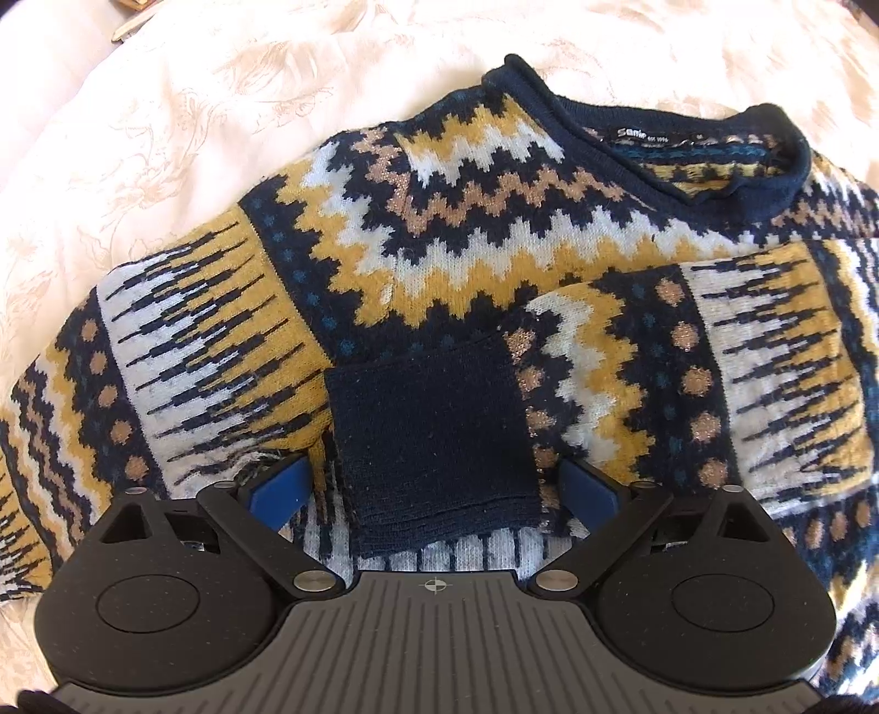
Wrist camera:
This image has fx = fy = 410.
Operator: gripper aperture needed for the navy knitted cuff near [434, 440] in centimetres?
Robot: Approx. 6.5 cm
